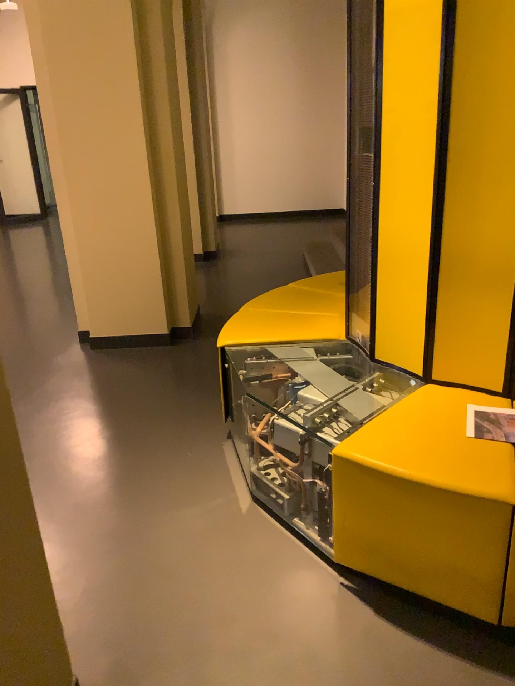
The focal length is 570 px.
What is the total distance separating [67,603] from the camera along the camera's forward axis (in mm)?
1811

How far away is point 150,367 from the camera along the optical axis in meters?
3.63

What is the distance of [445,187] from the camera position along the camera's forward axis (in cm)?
188

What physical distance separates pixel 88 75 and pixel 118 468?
235 centimetres

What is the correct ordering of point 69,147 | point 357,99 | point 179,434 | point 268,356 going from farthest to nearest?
point 69,147 > point 179,434 > point 268,356 > point 357,99

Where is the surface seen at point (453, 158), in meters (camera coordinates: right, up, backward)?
(0.63, 0.57, -1.83)

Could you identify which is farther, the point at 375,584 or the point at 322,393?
the point at 322,393

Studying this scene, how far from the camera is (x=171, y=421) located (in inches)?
117

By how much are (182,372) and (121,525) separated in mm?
1455

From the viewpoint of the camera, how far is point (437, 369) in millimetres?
2107

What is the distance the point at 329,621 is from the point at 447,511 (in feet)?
1.68

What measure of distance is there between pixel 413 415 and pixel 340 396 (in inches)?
12.8

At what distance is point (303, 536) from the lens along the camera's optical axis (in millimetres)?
2062

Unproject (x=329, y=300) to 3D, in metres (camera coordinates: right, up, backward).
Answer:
(0.39, 0.19, -3.04)

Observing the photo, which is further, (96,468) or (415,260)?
(96,468)

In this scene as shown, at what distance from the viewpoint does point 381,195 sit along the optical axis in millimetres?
2086

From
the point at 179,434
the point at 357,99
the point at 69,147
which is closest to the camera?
the point at 357,99

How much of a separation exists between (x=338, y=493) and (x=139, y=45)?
9.38ft

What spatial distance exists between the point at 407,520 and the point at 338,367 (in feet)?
2.64

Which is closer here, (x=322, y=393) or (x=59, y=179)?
(x=322, y=393)

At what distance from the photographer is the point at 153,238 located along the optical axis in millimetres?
3719

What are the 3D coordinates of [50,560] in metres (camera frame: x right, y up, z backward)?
(-0.72, -0.79, -1.99)

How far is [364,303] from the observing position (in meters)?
2.45
